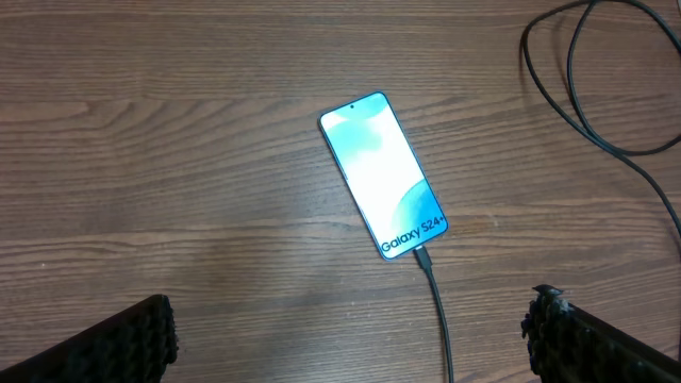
Operator: Please check if the phone's width goes beyond 0.03 meters.
A) Yes
B) No
Robot: A
Operator: Can u tell how long the phone is
A) 0.156 meters
B) 0.274 meters
C) 0.089 meters
Robot: A
Operator: Give me the depth of the phone.
A) 0.343 meters
B) 0.175 meters
Robot: A
